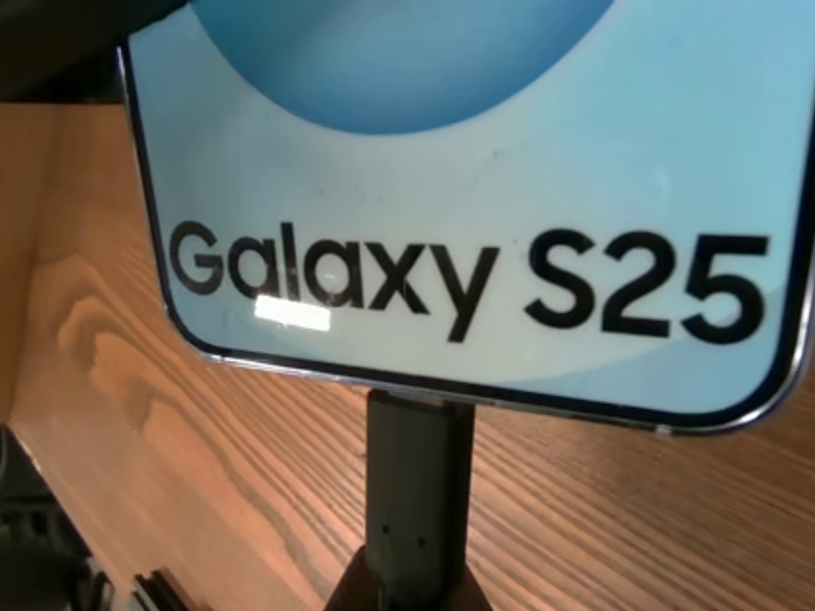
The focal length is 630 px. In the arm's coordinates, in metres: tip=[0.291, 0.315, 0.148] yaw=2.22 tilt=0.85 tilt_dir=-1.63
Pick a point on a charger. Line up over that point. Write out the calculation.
Charger: pixel (418, 473)
Spot straight below the gripper: (711, 479)
Gap right in the image: about 0.016 m (measured parallel to the ground, though from here the point appears left of the landing spot)
Gap up in the image: about 0.018 m
Image right, in the arm's axes = (cos(yaw), sin(yaw)) = (cos(2.22), sin(2.22)) = (-0.605, 0.797)
Image up, in the arm's axes = (-sin(yaw), cos(yaw)) = (-0.797, -0.605)
Move = gap right * image right + gap up * image up = 0.016 * (-0.605, 0.797) + 0.018 * (-0.797, -0.605) = (-0.024, 0.002) m
Target = tip + move = (0.291, 0.315) + (-0.024, 0.002) = (0.267, 0.317) m
Length of the move = sqrt((-0.024)^2 + 0.002^2) = 0.024 m
Lined up already (within 0.02 m)? 0.024 >= 0.02, so no
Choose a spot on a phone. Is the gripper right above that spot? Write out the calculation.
Phone: pixel (475, 195)
Spot straight below the gripper: (711, 479)
Gap right in the image: about 0.032 m (measured parallel to the ground, though from here the point appears left of the landing spot)
Gap up in the image: about 0.044 m
Image right, in the arm's axes = (cos(yaw), sin(yaw)) = (cos(2.22), sin(2.22)) = (-0.605, 0.797)
Image up, in the arm's axes = (-sin(yaw), cos(yaw)) = (-0.797, -0.605)
Move = gap right * image right + gap up * image up = 0.032 * (-0.605, 0.797) + 0.044 * (-0.797, -0.605) = (-0.054, -0.001) m
Target = tip + move = (0.291, 0.315) + (-0.054, -0.001) = (0.237, 0.314) m
Length of the move = sqrt((-0.054)^2 + (-0.001)^2) = 0.054 m
Lined up (within 0.02 m)? 0.054 >= 0.02, so no
